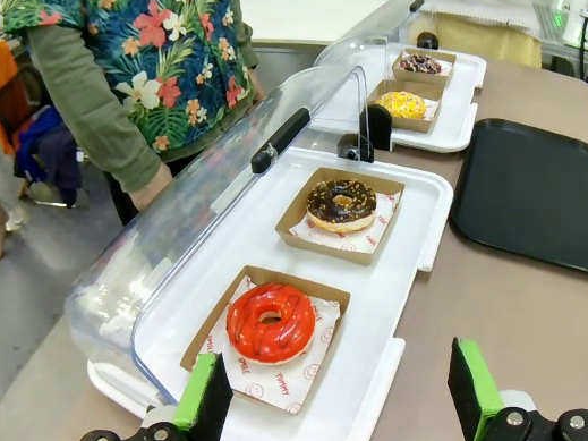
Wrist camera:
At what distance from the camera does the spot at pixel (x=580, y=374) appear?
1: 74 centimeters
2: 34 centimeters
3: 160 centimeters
2: 34 centimeters
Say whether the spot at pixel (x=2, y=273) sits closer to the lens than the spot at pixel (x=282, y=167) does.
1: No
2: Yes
1: No
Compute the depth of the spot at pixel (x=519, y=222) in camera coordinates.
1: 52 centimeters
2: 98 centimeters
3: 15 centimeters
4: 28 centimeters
1: 52 centimeters
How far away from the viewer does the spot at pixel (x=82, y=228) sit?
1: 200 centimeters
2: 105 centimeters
1: 200 centimeters
